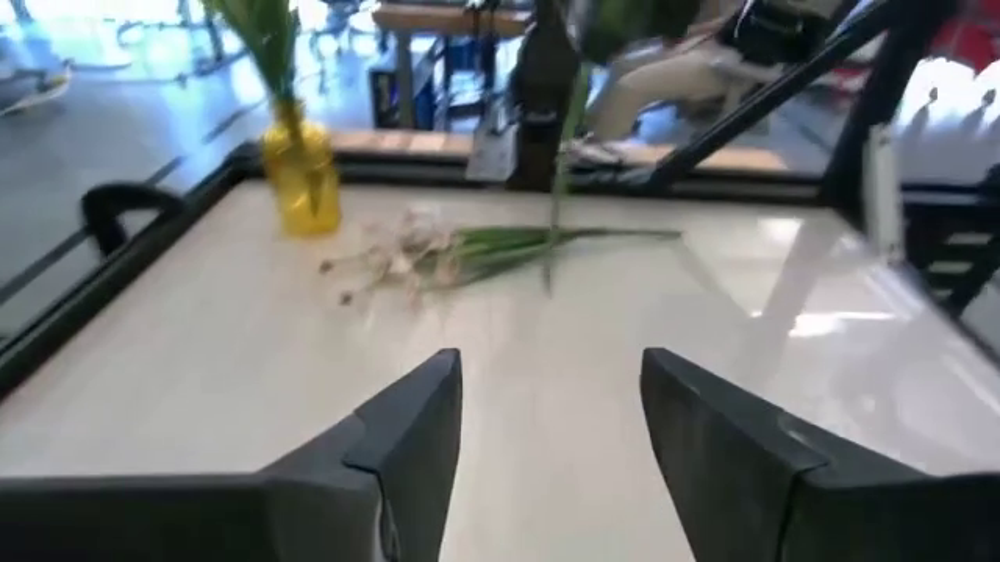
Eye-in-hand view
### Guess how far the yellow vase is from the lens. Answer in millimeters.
481 millimeters

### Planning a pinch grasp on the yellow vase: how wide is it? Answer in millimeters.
64 millimeters

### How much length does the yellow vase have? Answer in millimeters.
126 millimeters

